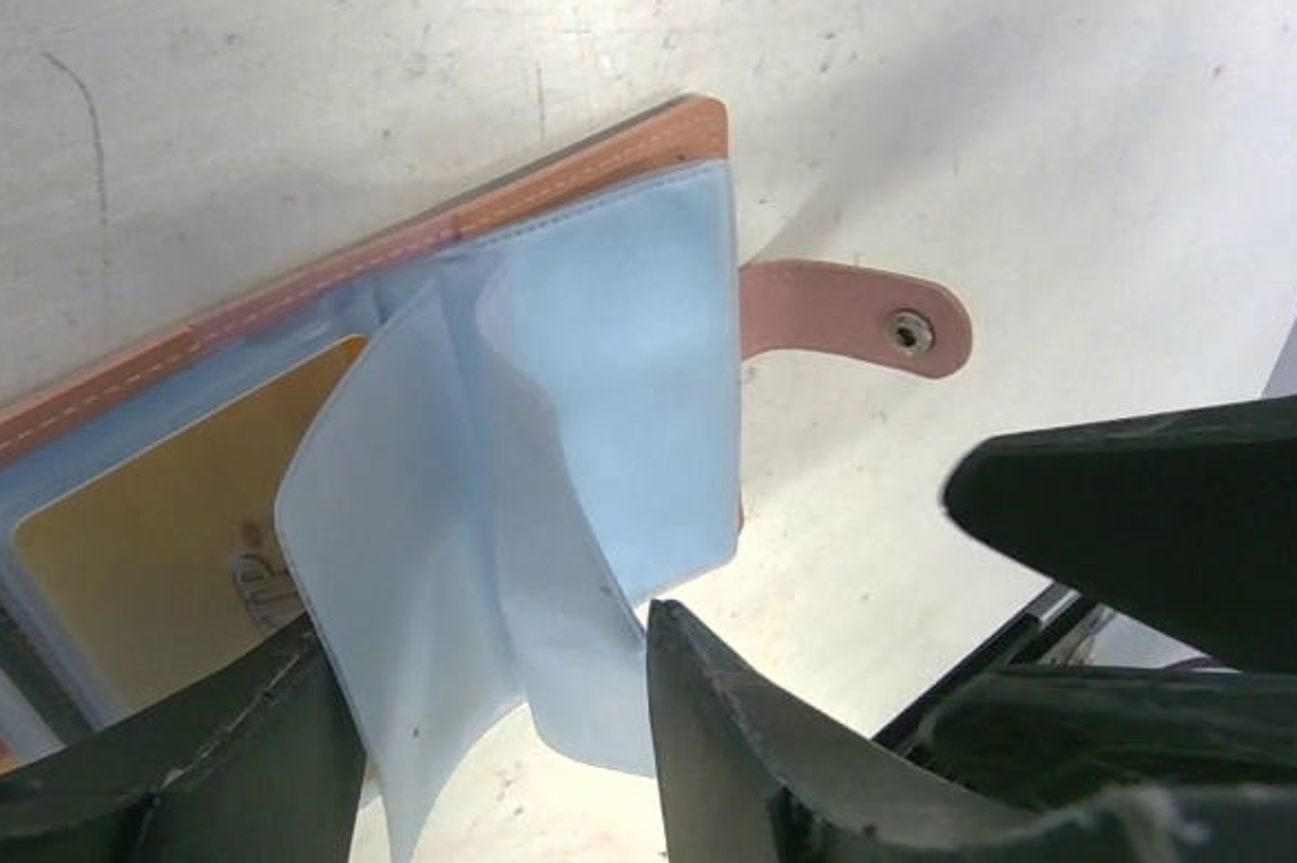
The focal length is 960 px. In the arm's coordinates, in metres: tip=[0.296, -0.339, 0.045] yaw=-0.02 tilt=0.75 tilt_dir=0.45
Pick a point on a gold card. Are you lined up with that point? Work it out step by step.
Gold card: at (151, 558)
Going straight down, the gripper lands at: (464, 578)
Error right in the image ≈ -0.044 m
Error up in the image ≈ 0.018 m
Image right, in the arm's axes = (cos(yaw), sin(yaw)) = (cos(-0.02), sin(-0.02)) = (1.000, -0.020)
Image up, in the arm's axes = (-sin(yaw), cos(yaw)) = (0.020, 1.000)
Move = error right * image right + error up * image up = -0.044 * (1.000, -0.020) + 0.018 * (0.020, 1.000) = (-0.044, 0.019) m
New position = tip + move = (0.296, -0.339) + (-0.044, 0.019) = (0.252, -0.320) m
Distance to move = sqrt((-0.044)^2 + 0.019^2) = 0.048 m
Lined up (within 0.02 m)? 0.048 >= 0.02, so no
